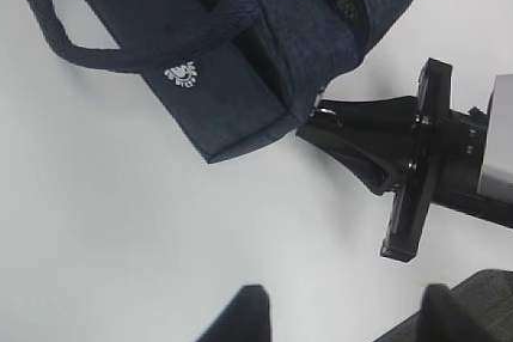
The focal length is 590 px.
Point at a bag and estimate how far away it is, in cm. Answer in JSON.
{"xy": [237, 6], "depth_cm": 27.2}
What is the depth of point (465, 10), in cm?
57.9
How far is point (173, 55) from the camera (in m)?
0.29
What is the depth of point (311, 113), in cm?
34.3
